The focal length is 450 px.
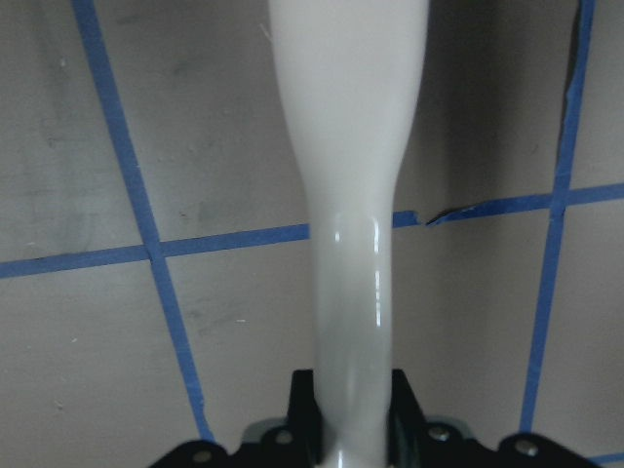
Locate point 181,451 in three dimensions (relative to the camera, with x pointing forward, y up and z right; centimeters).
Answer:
(10.5, -5.0, -3.1)

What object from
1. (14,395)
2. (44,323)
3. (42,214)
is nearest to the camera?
(42,214)

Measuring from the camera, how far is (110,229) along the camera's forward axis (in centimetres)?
25.6

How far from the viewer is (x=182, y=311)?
28.4 centimetres

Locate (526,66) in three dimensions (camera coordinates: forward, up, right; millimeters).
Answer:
(230, 86, 109)

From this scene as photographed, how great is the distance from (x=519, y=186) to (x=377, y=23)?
181mm

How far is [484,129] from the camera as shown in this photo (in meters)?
0.244

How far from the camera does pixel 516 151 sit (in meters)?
0.250

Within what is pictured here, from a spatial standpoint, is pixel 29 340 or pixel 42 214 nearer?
pixel 42 214

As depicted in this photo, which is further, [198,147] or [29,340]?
[29,340]

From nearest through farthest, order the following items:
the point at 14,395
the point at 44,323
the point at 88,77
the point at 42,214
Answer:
1. the point at 88,77
2. the point at 42,214
3. the point at 44,323
4. the point at 14,395

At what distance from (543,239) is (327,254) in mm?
202

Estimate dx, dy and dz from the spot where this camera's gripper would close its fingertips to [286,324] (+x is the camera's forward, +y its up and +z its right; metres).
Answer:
(0.132, 0.001, -0.030)

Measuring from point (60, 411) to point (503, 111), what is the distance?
34.3 cm

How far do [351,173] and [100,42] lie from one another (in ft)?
0.531

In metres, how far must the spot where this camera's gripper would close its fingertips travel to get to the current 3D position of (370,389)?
0.032

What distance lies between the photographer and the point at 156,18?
0.211 metres

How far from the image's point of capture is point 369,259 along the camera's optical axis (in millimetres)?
128

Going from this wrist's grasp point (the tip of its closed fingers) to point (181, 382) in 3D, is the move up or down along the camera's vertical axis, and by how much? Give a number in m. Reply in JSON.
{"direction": "down", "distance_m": 0.043}

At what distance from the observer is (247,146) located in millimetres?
240

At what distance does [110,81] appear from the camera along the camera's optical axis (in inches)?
8.73

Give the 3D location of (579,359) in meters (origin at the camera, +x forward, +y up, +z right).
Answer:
(0.323, -0.089, 0.191)

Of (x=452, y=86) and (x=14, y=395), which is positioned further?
(x=14, y=395)

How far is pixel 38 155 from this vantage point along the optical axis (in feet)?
0.772

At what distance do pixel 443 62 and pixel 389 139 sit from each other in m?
0.128

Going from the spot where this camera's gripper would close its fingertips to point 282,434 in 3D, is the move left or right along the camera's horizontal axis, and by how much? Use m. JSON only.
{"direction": "left", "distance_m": 0.020}

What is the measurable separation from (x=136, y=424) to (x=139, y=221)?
162mm
